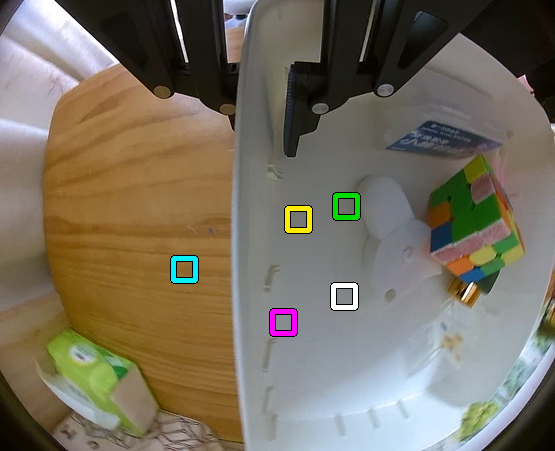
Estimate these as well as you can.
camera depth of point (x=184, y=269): 16.6 cm
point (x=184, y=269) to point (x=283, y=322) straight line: 9.6 cm
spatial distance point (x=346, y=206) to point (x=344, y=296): 5.6 cm
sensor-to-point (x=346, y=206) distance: 12.6 cm
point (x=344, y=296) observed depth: 12.1 cm
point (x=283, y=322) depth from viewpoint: 12.2 cm
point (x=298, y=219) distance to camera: 12.3 cm
